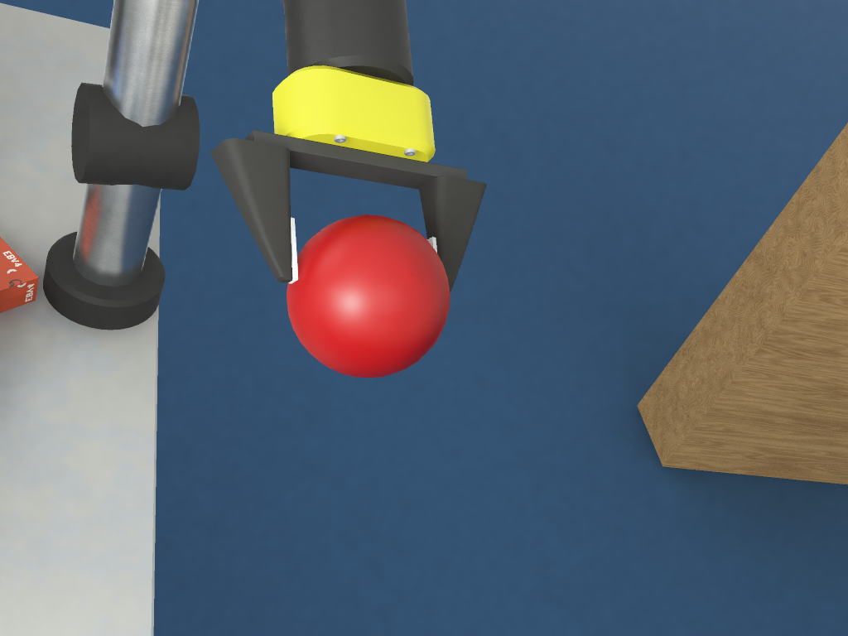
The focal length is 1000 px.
estimated depth of the ball at (368,296) (m)	0.38
more remote of the surface at (457,436) and the surface at (112,242)	surface at (457,436)
the surface at (146,243) camera depth (m)	0.83
